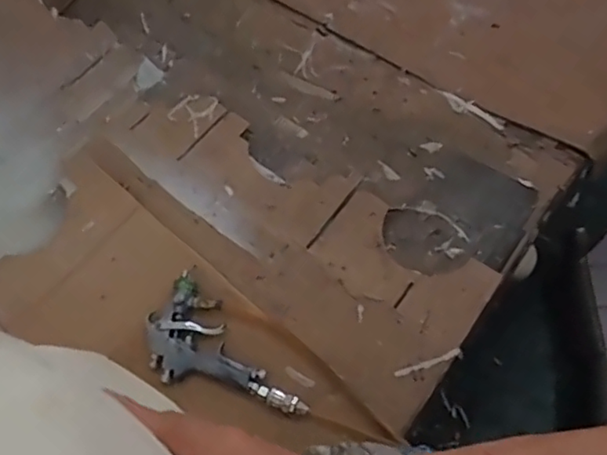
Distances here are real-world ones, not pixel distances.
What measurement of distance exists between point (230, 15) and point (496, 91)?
476mm

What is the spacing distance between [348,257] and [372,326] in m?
0.097

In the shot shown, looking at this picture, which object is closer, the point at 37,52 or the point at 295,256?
the point at 295,256

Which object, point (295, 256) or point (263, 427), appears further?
point (295, 256)

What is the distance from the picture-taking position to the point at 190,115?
951 millimetres

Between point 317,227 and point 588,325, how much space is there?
0.802 m

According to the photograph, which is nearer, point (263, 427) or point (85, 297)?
point (263, 427)

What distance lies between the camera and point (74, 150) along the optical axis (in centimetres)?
90.6

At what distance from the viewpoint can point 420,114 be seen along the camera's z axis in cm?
95.5

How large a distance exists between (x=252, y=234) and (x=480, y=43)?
490 mm

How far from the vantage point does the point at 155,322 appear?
780 millimetres

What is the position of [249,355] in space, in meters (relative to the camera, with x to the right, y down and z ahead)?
(-0.067, 0.160, 0.762)

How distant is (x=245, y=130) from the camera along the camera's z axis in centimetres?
94.1

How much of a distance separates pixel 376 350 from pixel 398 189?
0.252 metres

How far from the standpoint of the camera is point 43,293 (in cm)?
82.4

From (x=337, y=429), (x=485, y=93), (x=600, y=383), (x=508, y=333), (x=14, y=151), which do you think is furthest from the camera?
(x=508, y=333)

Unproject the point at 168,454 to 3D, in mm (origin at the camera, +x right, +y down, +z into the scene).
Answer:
(-77, 129, 346)

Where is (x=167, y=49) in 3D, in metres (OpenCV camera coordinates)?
(-0.229, -0.299, 1.028)

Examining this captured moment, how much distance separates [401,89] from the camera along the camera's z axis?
980 mm

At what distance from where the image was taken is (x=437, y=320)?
2.556 feet

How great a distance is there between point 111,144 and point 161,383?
14.47 inches

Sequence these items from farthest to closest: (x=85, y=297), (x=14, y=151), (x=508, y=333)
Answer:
(x=508, y=333), (x=14, y=151), (x=85, y=297)

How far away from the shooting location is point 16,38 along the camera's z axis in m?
0.919
